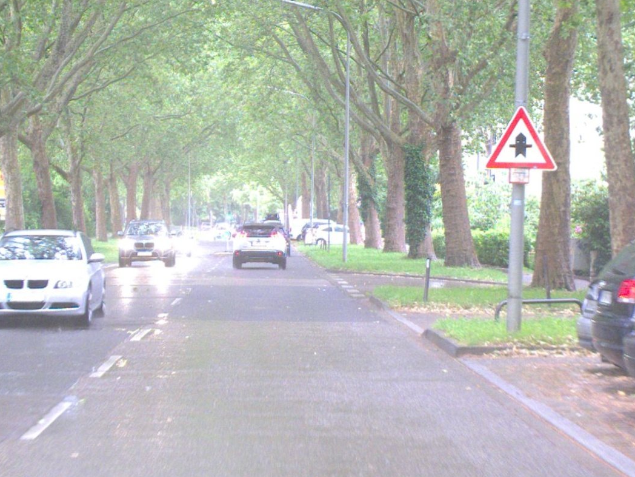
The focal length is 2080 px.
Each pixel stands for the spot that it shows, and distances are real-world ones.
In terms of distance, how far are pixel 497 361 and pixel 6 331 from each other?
8084mm

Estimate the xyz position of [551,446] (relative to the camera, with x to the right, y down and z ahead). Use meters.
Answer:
(1.61, 1.42, 14.28)

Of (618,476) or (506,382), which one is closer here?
(618,476)

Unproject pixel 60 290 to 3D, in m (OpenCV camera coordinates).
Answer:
(-3.79, 0.76, 30.55)

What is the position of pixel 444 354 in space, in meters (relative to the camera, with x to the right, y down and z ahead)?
(1.47, 1.33, 24.05)

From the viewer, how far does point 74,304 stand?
30534 mm

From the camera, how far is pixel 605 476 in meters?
12.6

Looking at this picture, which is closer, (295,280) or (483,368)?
(483,368)

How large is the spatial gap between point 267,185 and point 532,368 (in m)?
4.74

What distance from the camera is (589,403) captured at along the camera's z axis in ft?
56.0

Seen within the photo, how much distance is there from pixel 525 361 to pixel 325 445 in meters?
8.53

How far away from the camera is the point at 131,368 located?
20.7 m

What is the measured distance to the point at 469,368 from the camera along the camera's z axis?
70.9ft

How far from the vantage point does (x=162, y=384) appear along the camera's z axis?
1879cm

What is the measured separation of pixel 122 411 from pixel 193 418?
73 centimetres

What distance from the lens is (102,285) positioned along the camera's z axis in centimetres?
3079

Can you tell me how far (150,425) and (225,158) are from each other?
372 inches

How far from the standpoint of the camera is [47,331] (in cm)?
2770

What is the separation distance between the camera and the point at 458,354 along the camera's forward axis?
24.0m

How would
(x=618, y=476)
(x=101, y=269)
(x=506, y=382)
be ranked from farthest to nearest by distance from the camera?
(x=101, y=269), (x=506, y=382), (x=618, y=476)

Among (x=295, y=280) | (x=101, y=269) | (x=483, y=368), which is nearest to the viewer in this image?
(x=483, y=368)

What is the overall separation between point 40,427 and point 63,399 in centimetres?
268
